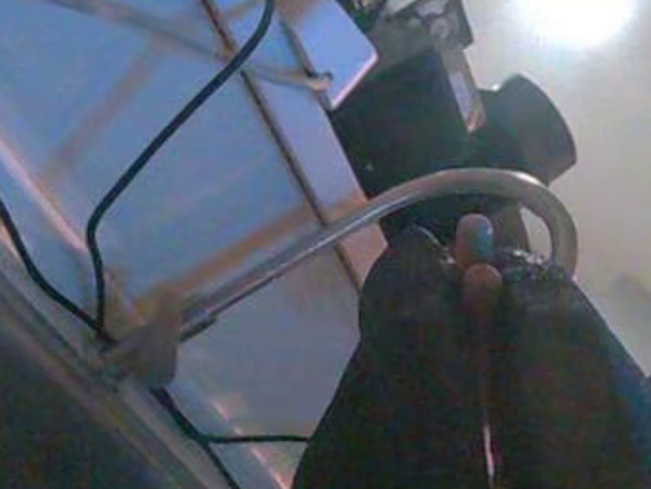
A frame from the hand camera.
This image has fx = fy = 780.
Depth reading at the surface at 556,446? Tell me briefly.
Roughly 2.4 in from the viewpoint.
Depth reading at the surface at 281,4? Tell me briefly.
Roughly 20.3 in from the viewpoint.
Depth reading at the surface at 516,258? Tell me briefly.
Roughly 3.6 in from the viewpoint.
